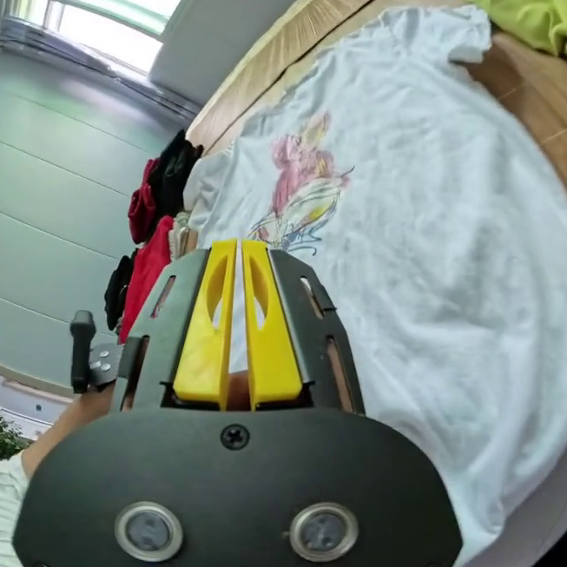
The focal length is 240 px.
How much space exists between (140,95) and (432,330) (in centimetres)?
335.0

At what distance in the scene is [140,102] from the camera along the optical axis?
6.687 ft

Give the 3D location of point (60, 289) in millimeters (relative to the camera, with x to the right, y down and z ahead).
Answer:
(-1730, 103, 1386)

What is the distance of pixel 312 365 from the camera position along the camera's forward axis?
0.072 meters

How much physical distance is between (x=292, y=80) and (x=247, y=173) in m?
0.326

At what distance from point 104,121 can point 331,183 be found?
289.6 cm

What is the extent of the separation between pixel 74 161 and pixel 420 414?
2754 millimetres

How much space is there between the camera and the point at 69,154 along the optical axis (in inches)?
58.53

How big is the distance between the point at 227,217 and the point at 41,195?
2109 mm

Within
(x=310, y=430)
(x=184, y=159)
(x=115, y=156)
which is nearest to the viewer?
(x=310, y=430)

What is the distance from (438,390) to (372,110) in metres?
0.377

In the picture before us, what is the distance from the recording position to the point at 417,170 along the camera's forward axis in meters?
0.243

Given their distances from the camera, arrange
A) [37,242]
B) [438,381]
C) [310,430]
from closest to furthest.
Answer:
1. [310,430]
2. [438,381]
3. [37,242]

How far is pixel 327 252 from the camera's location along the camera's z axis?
1.030 feet

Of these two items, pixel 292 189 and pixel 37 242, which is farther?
pixel 37 242

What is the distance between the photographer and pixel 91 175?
1658mm

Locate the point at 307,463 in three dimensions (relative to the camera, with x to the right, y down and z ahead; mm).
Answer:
(7, 40, 46)

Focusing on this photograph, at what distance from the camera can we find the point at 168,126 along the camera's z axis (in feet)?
7.708

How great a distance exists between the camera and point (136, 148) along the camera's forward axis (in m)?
2.029

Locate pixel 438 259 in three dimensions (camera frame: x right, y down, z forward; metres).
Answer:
(0.148, -0.019, 0.209)

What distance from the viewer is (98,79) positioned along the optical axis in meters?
1.617

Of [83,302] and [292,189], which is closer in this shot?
[292,189]

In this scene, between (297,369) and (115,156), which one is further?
(115,156)
